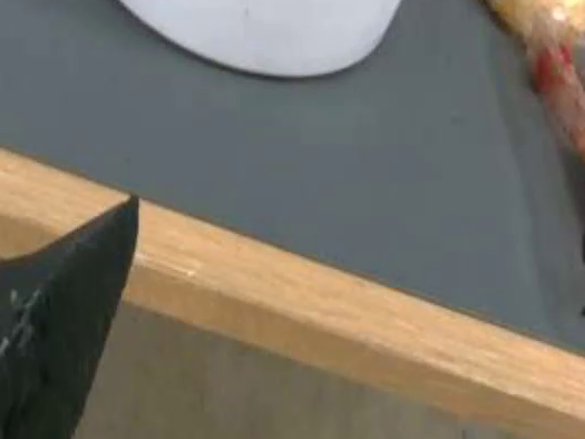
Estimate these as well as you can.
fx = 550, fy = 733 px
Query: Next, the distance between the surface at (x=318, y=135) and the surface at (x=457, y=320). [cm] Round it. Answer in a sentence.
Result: The vector from the surface at (x=318, y=135) to the surface at (x=457, y=320) has a length of 10 cm.
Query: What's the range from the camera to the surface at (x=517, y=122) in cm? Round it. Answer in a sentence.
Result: The surface at (x=517, y=122) lies at roughly 34 cm from the camera.
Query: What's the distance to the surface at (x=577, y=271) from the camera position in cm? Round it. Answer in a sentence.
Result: Measured from the camera, the surface at (x=577, y=271) is 28 cm away.
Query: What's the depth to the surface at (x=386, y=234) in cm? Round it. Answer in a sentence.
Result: Along the camera's viewing axis, the surface at (x=386, y=234) is 25 cm out.
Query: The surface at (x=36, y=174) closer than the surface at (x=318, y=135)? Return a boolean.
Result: true
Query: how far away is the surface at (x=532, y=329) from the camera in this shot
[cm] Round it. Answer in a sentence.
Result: From where the picture was taken, the surface at (x=532, y=329) is about 25 cm away.
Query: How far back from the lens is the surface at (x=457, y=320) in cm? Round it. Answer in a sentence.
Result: The surface at (x=457, y=320) lies at roughly 24 cm from the camera.
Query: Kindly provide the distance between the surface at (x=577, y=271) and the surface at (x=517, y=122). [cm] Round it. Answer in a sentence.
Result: From the surface at (x=577, y=271) to the surface at (x=517, y=122) it is 9 cm.
